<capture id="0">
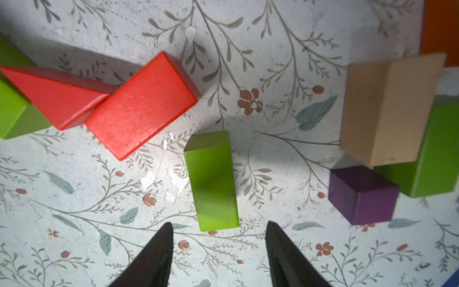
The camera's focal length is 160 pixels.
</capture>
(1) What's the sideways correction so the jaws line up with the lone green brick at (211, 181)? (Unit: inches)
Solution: 0.3 left
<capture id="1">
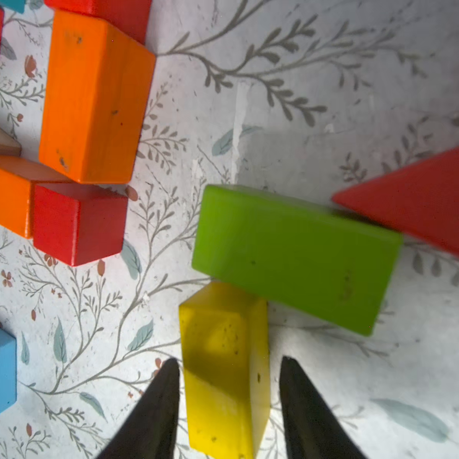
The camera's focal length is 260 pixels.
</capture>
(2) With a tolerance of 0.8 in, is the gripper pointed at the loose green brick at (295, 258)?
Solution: no
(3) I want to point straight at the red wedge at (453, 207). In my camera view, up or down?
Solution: up
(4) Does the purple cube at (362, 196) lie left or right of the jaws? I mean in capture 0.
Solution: right
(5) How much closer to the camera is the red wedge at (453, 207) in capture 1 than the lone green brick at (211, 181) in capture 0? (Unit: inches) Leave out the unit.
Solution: 1.6
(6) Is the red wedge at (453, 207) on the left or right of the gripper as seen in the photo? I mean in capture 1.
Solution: right
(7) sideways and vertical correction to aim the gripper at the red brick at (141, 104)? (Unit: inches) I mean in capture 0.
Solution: 1.8 left, 2.6 up
